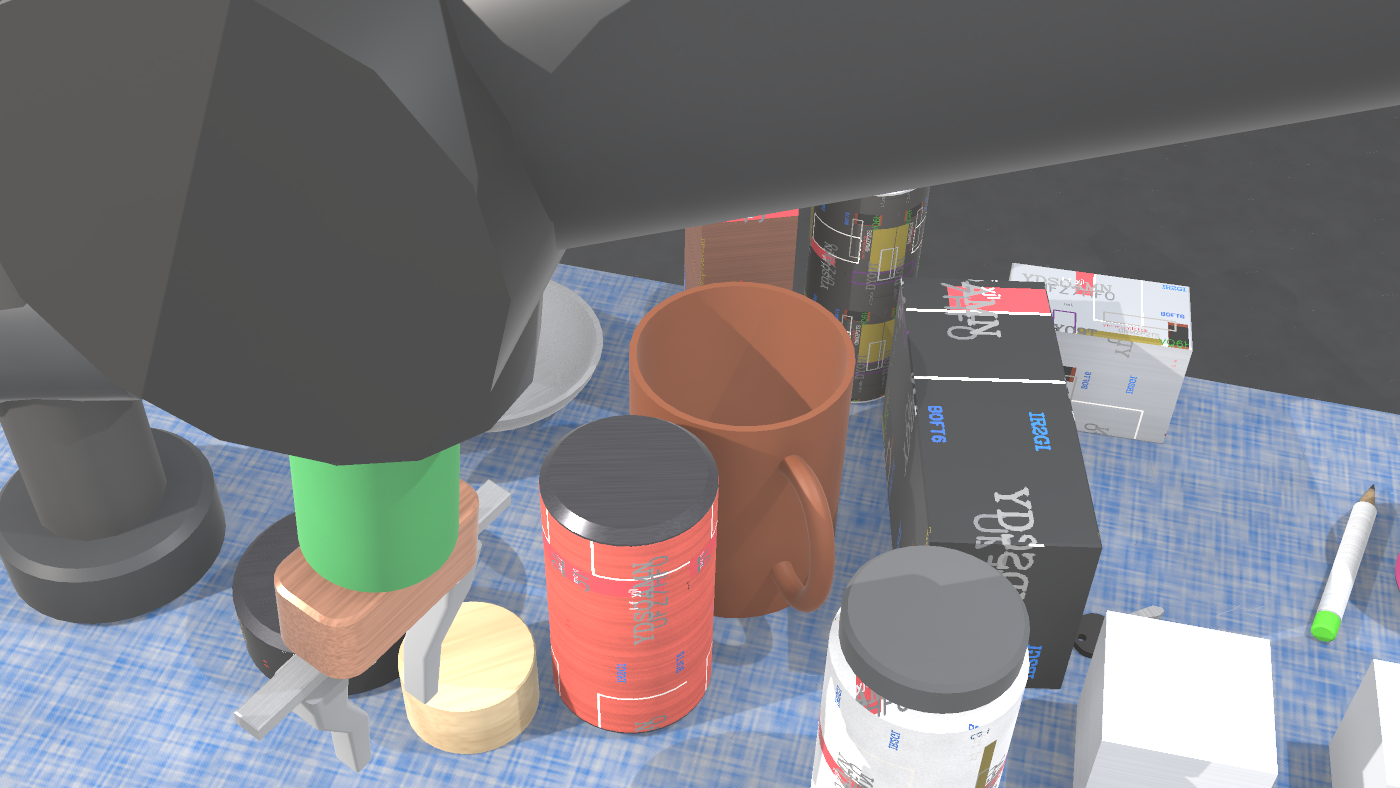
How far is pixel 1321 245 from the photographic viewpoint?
2.348 m

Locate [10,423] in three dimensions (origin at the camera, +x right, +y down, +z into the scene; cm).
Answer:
(-27.1, 1.2, 60.7)

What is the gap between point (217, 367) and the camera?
0.281 m

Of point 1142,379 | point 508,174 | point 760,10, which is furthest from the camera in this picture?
point 1142,379

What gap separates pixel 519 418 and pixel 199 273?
1.488 feet

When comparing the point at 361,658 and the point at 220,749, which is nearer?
the point at 361,658

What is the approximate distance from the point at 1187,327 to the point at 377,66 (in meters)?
0.566

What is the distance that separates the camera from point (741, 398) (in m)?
0.701

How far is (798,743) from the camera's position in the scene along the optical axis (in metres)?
0.622

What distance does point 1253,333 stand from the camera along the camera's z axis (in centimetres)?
219.2

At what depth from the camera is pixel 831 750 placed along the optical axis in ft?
1.789

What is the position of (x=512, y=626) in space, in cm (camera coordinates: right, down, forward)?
(-7.6, 9.4, 62.5)

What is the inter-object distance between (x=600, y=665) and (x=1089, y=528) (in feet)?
0.638

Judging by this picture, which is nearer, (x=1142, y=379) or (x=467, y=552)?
(x=467, y=552)

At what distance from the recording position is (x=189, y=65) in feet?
0.773

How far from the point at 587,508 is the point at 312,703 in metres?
0.162

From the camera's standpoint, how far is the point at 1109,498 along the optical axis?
0.725 meters
